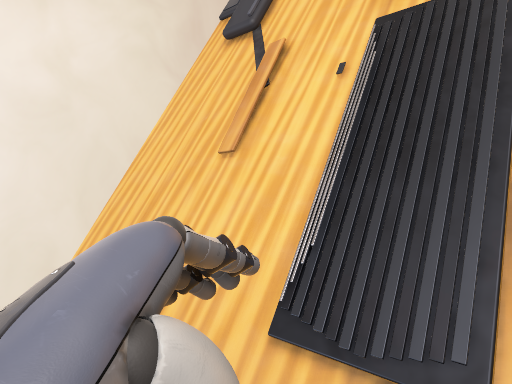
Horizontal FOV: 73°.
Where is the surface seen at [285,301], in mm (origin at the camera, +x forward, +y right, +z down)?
(411, 35, 131)

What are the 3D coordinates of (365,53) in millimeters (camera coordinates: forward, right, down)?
(573, 183, -231)

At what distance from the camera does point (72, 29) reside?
1766 millimetres

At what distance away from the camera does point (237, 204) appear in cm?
59.0

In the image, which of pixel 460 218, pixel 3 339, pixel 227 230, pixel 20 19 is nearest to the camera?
pixel 3 339

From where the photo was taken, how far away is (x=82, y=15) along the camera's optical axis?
1.80 m

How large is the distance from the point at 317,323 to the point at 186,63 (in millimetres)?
2239

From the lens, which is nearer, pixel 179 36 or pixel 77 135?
pixel 77 135

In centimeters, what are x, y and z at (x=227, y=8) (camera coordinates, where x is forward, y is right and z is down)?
(113.6, -9.4, -60.8)

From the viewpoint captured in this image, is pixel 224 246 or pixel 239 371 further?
pixel 239 371

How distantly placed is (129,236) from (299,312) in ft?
1.04

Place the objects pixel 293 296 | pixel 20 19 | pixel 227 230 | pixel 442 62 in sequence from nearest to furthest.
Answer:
pixel 293 296 < pixel 442 62 < pixel 227 230 < pixel 20 19

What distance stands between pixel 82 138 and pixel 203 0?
1326 mm

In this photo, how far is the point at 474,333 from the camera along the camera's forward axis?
0.29 m

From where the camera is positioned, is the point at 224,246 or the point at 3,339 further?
the point at 224,246

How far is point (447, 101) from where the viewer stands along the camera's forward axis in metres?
0.44

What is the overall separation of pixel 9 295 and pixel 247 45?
1.56 metres

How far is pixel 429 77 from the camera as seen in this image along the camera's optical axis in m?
0.48

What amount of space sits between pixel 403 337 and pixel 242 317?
0.21m

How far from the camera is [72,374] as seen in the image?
0.228 feet

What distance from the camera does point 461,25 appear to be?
494mm

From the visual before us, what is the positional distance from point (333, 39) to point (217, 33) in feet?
1.79

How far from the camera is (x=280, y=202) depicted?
1.752 feet
